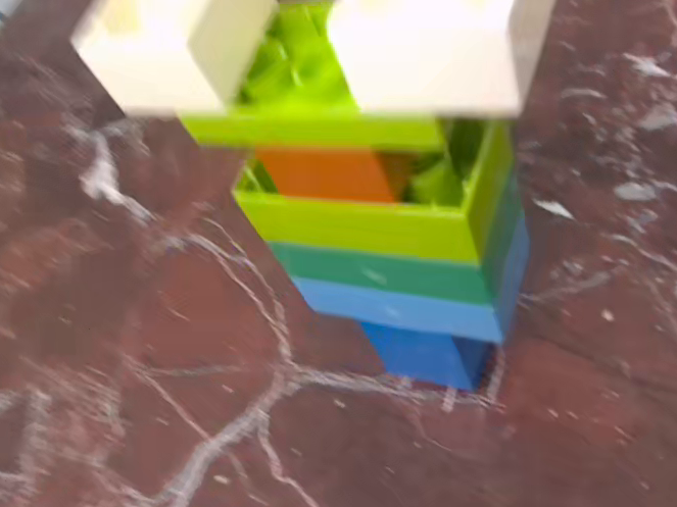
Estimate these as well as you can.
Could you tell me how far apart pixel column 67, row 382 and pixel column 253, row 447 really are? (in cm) 11.2 cm.
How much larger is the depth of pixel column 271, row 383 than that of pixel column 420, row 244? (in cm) 10.4 cm.
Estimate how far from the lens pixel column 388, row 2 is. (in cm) 12.6 cm.
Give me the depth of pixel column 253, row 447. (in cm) 26.0 cm.
